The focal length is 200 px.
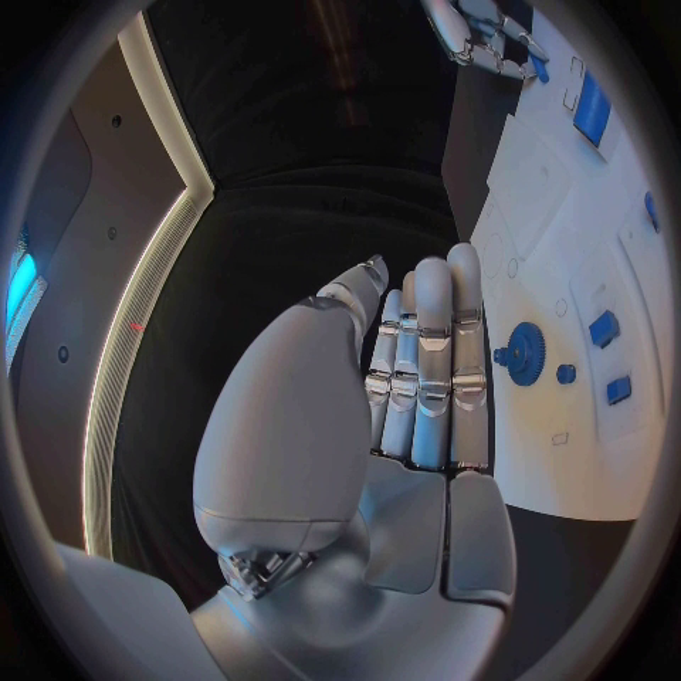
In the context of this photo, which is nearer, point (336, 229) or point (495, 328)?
point (495, 328)

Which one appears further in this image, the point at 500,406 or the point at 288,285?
the point at 288,285

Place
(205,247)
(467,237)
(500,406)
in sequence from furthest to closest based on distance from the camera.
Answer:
1. (205,247)
2. (467,237)
3. (500,406)

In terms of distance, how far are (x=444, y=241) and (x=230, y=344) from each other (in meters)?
0.95

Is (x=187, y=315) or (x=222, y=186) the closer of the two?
(x=187, y=315)

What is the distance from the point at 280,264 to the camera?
2.529ft

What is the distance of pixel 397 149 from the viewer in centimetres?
77.4

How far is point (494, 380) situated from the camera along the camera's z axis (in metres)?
0.24

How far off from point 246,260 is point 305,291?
1.247 ft

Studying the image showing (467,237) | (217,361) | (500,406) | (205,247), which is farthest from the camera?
(205,247)

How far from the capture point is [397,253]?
70.3 cm

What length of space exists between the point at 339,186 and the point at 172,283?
112.3cm

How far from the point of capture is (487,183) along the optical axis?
0.23m

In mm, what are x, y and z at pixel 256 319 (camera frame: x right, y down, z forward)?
(-339, -64, 706)

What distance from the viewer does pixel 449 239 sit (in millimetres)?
705

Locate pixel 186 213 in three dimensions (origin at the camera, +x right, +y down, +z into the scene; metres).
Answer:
(-1.168, -0.761, 1.035)

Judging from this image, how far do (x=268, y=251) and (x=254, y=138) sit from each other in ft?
2.50

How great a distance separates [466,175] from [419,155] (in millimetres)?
598

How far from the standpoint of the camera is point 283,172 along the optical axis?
3.364 ft

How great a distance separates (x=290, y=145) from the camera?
0.90 m

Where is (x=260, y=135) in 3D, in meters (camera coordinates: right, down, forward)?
(-0.520, -1.037, 0.882)

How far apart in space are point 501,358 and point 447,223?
2.408 feet

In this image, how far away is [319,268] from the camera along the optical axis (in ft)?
2.39
